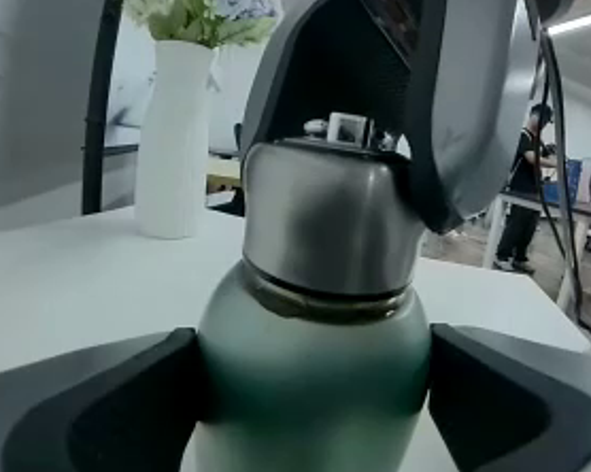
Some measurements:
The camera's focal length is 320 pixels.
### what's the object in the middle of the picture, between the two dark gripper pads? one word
bottle

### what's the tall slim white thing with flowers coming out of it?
a flower vase

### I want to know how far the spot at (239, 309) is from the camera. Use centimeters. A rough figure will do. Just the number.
9

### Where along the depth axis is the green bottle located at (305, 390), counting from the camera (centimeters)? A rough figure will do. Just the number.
8

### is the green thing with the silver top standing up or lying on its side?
standing upright

